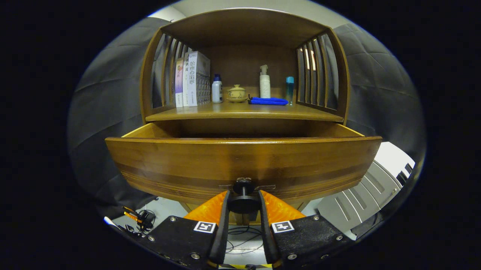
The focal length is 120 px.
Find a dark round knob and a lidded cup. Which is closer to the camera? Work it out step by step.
Dark round knob: at (243, 202), depth ≈ 10.9 cm
Lidded cup: at (236, 93), depth ≈ 43.6 cm
Compare the depths: 10.9 < 43.6
Closer: dark round knob
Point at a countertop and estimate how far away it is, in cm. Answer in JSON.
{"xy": [244, 111], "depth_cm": 25.5}
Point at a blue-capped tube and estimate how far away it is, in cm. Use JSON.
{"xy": [289, 89], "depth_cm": 45.3}
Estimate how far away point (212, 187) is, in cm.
15.5
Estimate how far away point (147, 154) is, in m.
0.136
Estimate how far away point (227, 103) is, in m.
0.456
